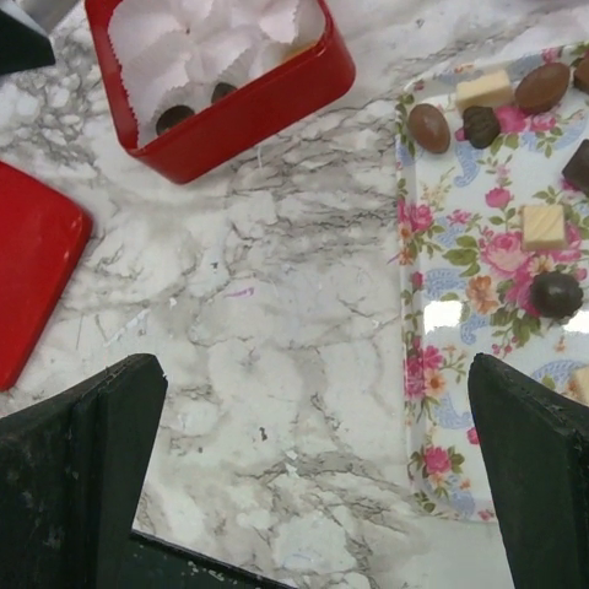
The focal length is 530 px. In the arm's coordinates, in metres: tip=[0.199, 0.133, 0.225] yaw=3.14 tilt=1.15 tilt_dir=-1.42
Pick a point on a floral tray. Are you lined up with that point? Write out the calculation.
Floral tray: pixel (448, 405)
Where the gripper would land, going straight down: (436, 401)
Offset right in the picture ≈ 0.007 m
Offset up in the picture ≈ -0.003 m
Picture right, in the arm's axes = (cos(yaw), sin(yaw)) = (cos(3.14), sin(3.14)) = (-1.000, 0.002)
Picture up, in the arm's axes = (-sin(yaw), cos(yaw)) = (-0.002, -1.000)
Move = offset right · picture right + offset up · picture up = 0.007 · (-1.000, 0.002) + (-0.003) · (-0.002, -1.000) = (-0.007, 0.003) m
Target = tip + move = (0.199, 0.133) + (-0.007, 0.003) = (0.192, 0.136) m
Length of the move = √((-0.007)² + 0.003²) = 0.008 m
Lined up (within 0.02 m)? 0.008 < 0.02, so yes
